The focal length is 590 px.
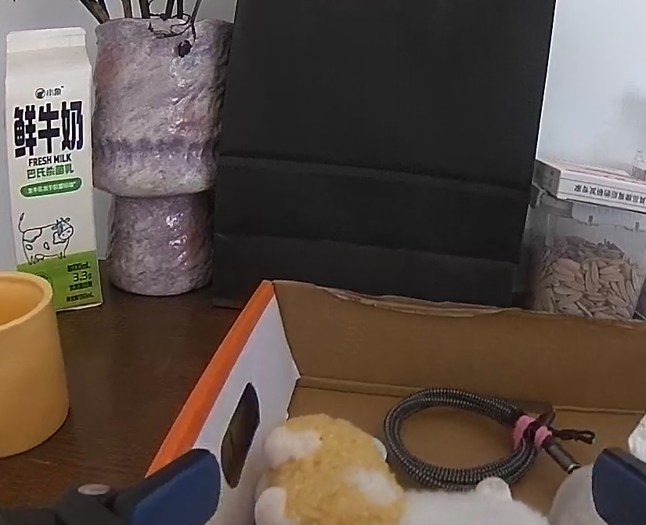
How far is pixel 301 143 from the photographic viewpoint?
1.505ft

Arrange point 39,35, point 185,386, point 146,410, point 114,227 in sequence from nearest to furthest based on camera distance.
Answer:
point 146,410 < point 185,386 < point 39,35 < point 114,227

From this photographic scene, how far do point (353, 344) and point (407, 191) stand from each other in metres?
0.15

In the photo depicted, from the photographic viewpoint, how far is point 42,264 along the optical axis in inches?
17.41

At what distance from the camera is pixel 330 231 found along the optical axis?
0.47m

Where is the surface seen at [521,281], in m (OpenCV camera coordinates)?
(0.174, 0.016, 0.496)

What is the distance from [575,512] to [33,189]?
0.43 metres

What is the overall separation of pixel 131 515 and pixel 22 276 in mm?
281

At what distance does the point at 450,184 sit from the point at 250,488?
29.0cm

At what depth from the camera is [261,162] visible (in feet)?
1.53

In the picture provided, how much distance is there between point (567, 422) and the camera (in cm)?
34.0

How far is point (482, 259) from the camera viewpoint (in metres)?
0.46

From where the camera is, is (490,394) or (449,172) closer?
(490,394)

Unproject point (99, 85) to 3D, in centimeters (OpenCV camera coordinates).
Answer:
(-19.0, -14.9, 45.0)

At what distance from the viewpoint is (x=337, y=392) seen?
0.36 m

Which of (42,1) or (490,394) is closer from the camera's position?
(490,394)

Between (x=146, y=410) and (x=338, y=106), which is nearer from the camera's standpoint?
(x=146, y=410)

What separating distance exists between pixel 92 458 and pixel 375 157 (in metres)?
0.30

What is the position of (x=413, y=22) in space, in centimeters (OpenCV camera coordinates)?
(6.5, -18.7, 42.4)

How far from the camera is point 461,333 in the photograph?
34.7cm

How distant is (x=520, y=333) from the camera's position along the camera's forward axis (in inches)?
13.47

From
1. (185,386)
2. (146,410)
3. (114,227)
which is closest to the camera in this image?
(146,410)

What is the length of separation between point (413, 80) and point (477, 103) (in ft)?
0.17
